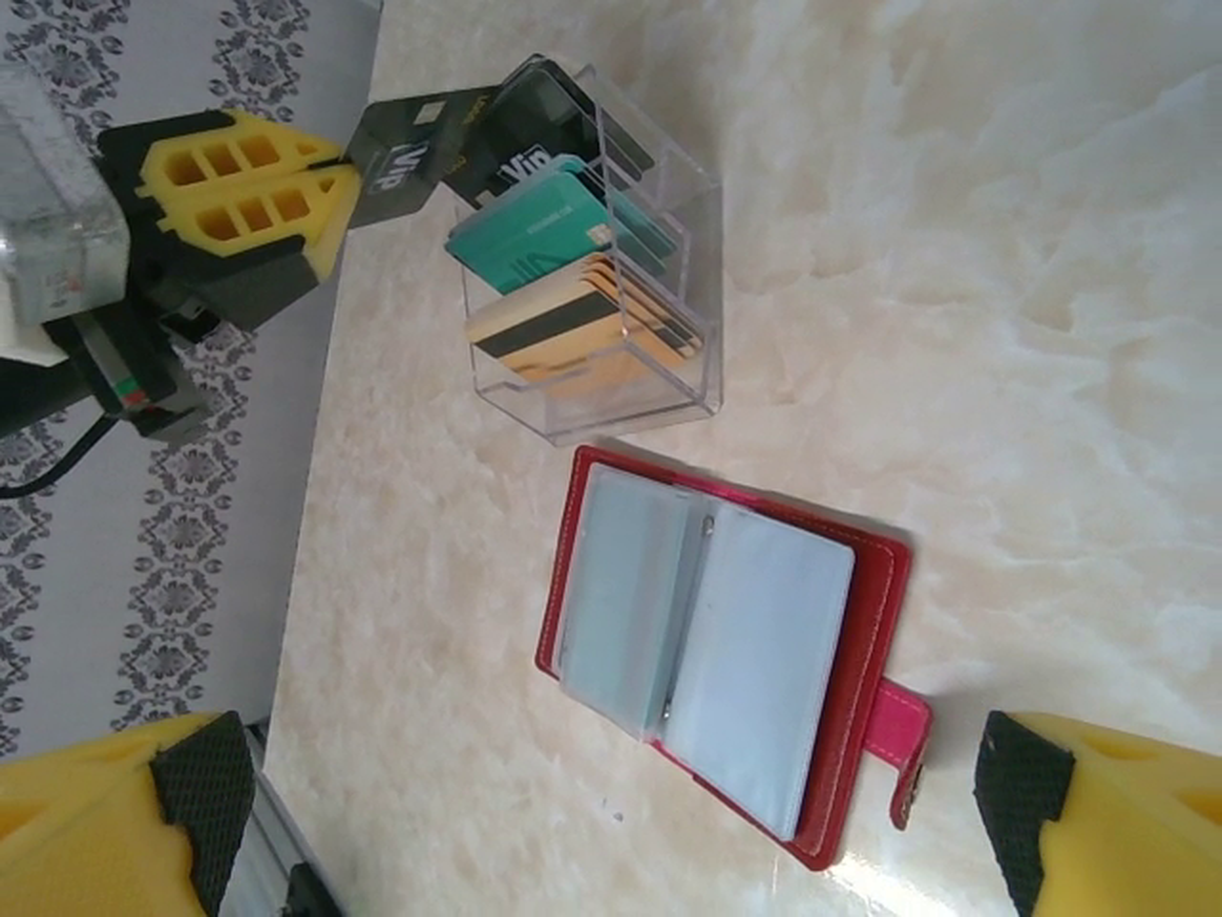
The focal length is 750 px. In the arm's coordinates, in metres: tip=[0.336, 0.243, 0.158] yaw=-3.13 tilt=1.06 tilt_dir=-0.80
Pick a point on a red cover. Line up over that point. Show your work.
Red cover: pixel (898, 730)
Where the gripper would land: (1070, 693)
Gap right in the image ≈ -0.046 m
Gap up in the image ≈ -0.012 m
Image right, in the arm's axes = (cos(yaw), sin(yaw)) = (cos(-3.13), sin(-3.13)) = (-1.000, -0.012)
Image up, in the arm's axes = (-sin(yaw), cos(yaw)) = (0.012, -1.000)
Move = gap right · image right + gap up · image up = -0.046 · (-1.000, -0.012) + (-0.012) · (0.012, -1.000) = (0.046, 0.013) m
New position = tip + move = (0.336, 0.243) + (0.046, 0.013) = (0.382, 0.256) m
Length of the move = √(0.046² + 0.013²) = 0.048 m
Lined up to begin with (within 0.02 m)? 0.048 ≥ 0.02, so no
